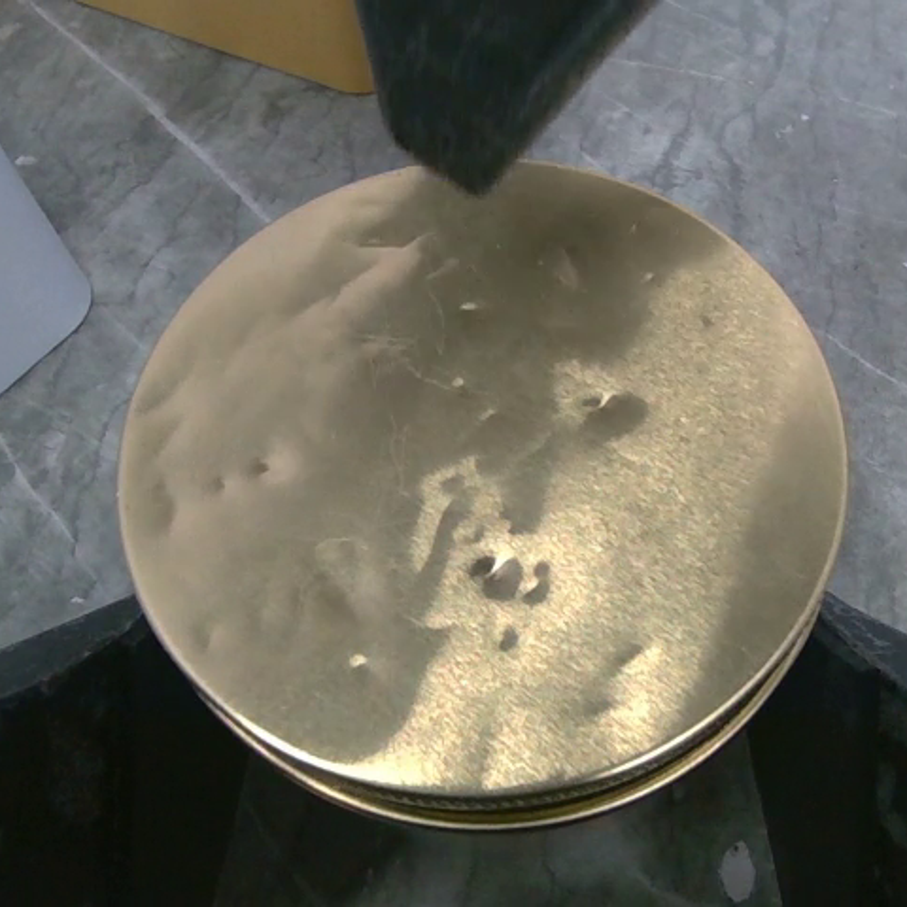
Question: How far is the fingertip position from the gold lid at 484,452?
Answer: 63 millimetres in a straight line.

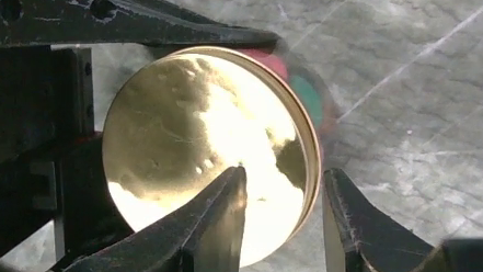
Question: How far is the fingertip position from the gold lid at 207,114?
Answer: 37 millimetres in a straight line.

